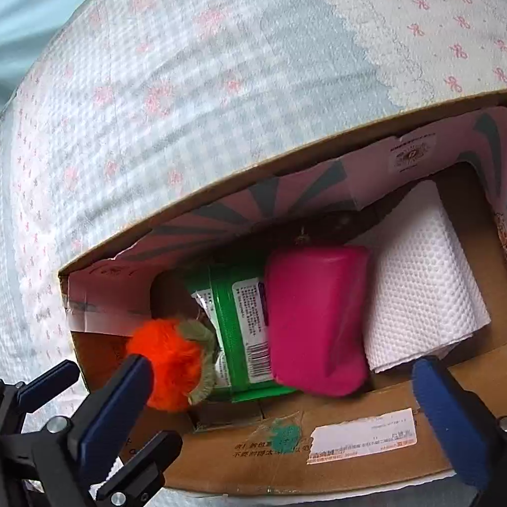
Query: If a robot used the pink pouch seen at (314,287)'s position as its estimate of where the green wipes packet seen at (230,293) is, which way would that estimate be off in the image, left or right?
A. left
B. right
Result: B
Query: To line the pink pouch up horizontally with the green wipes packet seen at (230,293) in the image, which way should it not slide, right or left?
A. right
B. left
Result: A
